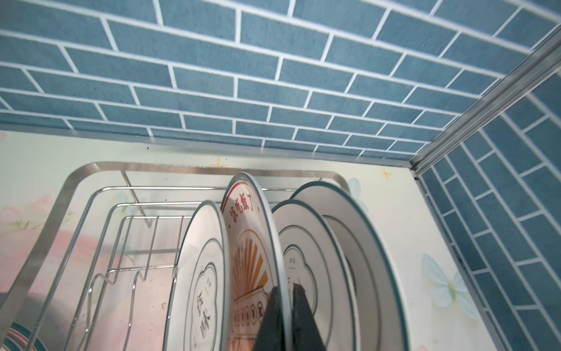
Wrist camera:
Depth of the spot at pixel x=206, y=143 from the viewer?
I'd estimate 40.1cm.
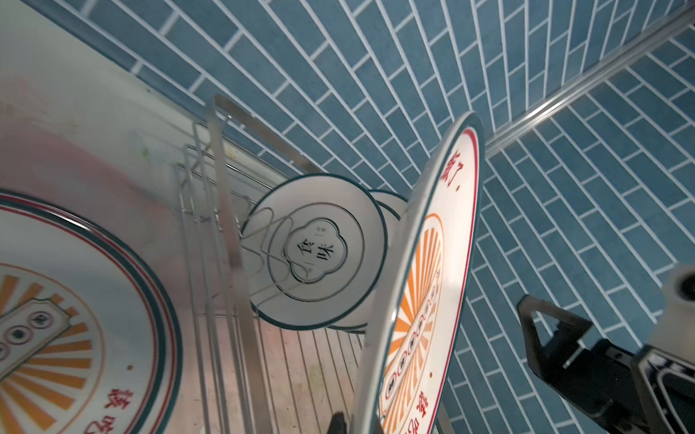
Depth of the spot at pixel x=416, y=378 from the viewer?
I'd estimate 15.0cm.
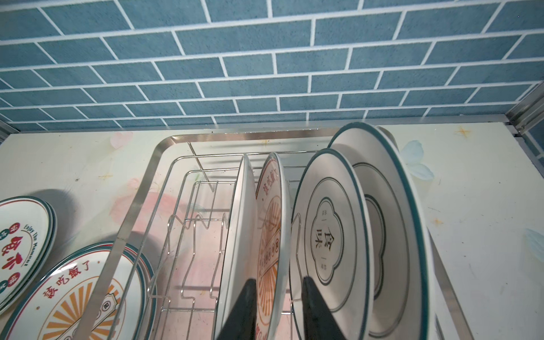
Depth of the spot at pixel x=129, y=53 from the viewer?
I'd estimate 33.4cm.
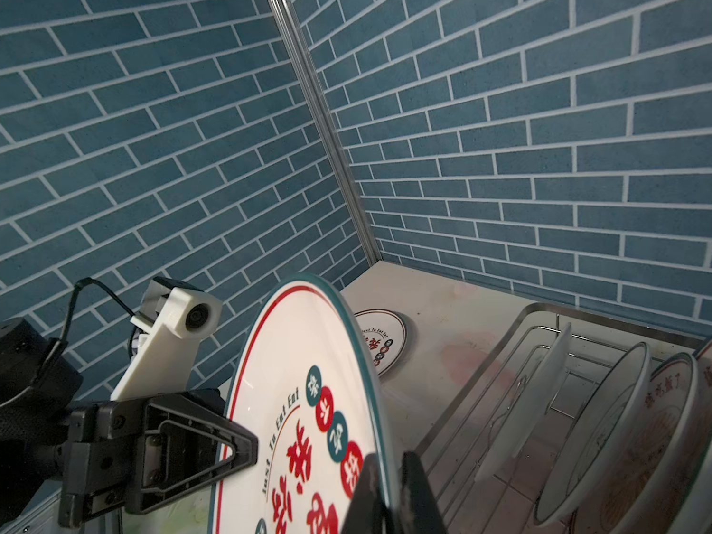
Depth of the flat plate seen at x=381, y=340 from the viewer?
I'd estimate 63.1cm.
